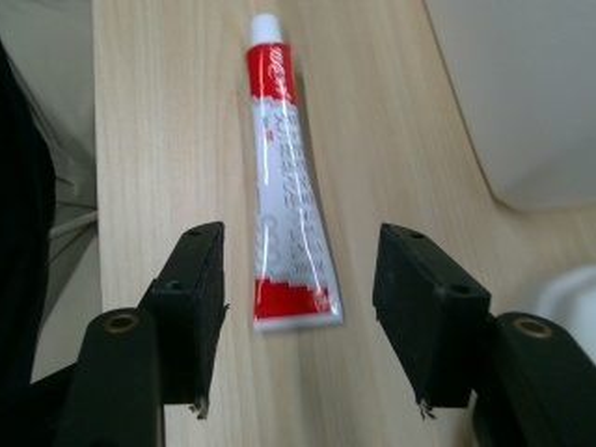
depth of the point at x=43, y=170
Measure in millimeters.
Maybe 263 mm.
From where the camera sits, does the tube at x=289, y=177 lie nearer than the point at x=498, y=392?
nope
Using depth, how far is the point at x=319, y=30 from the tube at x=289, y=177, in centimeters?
Around 8.7 cm, point to point.
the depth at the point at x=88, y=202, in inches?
It's 11.2 in away.
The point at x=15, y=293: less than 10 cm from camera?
nope
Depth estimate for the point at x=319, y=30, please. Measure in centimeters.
Approximately 19.9 cm.
